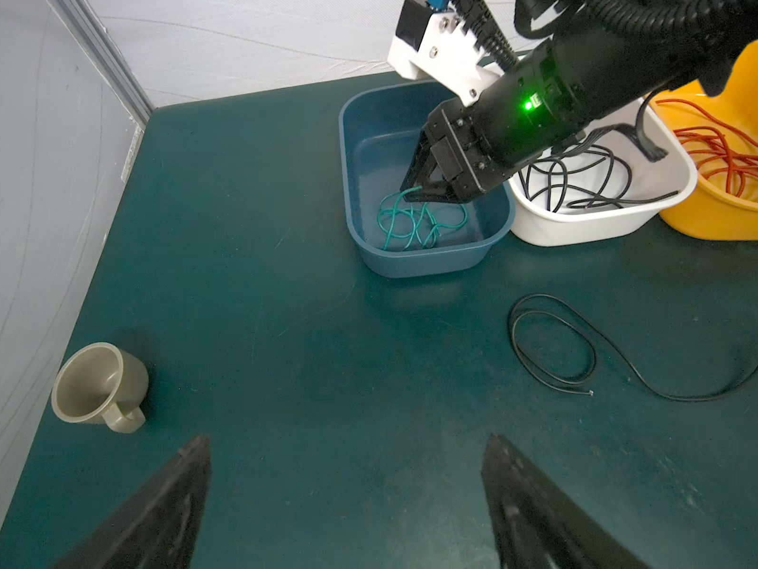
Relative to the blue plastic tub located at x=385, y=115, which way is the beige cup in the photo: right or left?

left

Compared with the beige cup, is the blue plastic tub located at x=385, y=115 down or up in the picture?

up

